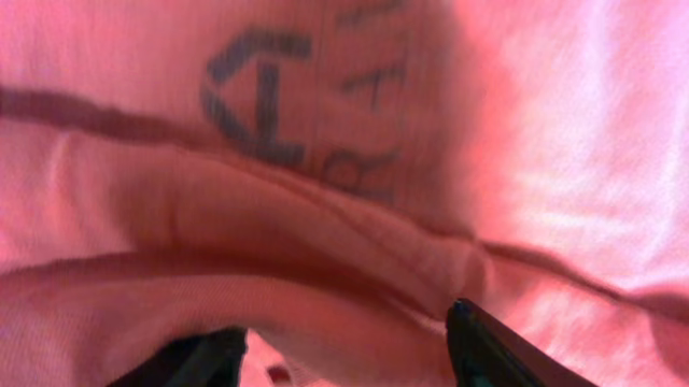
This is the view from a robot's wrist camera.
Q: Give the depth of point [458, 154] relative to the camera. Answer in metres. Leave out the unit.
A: 0.108
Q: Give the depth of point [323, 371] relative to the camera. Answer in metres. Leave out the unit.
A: 0.102
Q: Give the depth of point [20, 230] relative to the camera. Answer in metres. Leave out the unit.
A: 0.091
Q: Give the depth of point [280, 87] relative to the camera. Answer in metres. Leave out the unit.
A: 0.096
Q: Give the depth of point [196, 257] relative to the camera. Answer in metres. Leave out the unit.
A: 0.096
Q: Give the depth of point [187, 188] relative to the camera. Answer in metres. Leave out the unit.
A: 0.093
